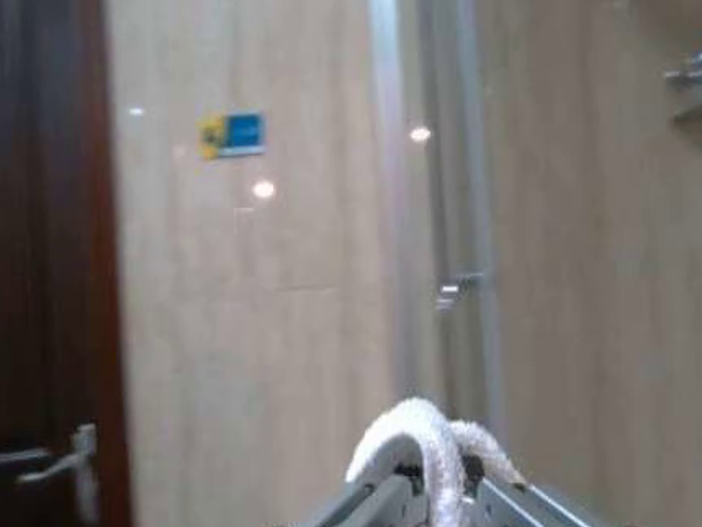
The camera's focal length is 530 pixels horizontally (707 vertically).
The surface at (x=107, y=229) is at a depth of 105.2 centimetres.
Measured in 3D, the distance from the surface at (x=233, y=261) to the surface at (x=542, y=25) is 72.5 centimetres.
The direct distance between the surface at (x=107, y=229) and the surface at (x=236, y=362) works out to 30.3 centimetres.
From where the picture was taken, the surface at (x=236, y=362) is about 103.4 centimetres away.
